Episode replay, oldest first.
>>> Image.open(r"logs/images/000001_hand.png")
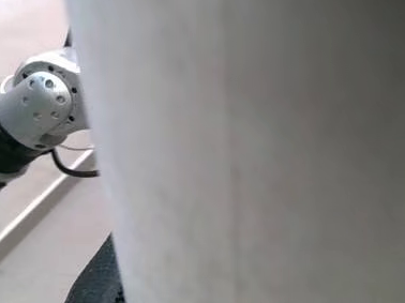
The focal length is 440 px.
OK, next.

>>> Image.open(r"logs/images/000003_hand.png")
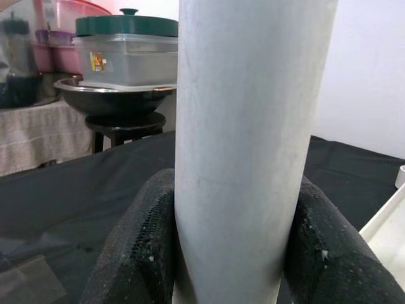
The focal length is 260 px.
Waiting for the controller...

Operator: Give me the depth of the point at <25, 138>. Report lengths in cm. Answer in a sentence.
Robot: The camera is 75.9 cm from the point at <25, 138>.
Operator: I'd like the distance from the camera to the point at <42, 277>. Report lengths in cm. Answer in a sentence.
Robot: The point at <42, 277> sits about 21.9 cm away.
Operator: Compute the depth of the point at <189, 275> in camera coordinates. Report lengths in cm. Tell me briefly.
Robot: 7.0 cm from the camera.
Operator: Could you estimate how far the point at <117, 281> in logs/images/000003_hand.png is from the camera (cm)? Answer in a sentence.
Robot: The camera is 5.4 cm from the point at <117, 281> in logs/images/000003_hand.png.
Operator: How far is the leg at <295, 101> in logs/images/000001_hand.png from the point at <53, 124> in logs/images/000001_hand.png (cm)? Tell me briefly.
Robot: Around 30.7 cm, point to point.
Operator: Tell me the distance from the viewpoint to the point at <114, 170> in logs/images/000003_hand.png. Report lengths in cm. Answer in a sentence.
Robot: The depth is 40.5 cm.
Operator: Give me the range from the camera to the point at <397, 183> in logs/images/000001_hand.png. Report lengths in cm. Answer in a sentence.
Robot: I'd estimate 4.4 cm.
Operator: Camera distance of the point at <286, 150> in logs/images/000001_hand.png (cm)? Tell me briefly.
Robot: 4.5 cm from the camera.
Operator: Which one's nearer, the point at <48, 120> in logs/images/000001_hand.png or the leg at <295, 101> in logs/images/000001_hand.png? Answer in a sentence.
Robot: The nearer one is the leg at <295, 101> in logs/images/000001_hand.png.
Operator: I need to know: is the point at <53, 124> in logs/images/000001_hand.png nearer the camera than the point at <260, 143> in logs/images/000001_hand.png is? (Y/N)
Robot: N
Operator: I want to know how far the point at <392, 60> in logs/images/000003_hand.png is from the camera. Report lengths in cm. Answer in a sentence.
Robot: It's roughly 50.2 cm from the lens.
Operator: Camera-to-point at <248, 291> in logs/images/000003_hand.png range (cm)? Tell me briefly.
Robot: Around 6.7 cm.
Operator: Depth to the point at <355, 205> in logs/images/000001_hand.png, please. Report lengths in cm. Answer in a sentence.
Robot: It's 4.6 cm away.
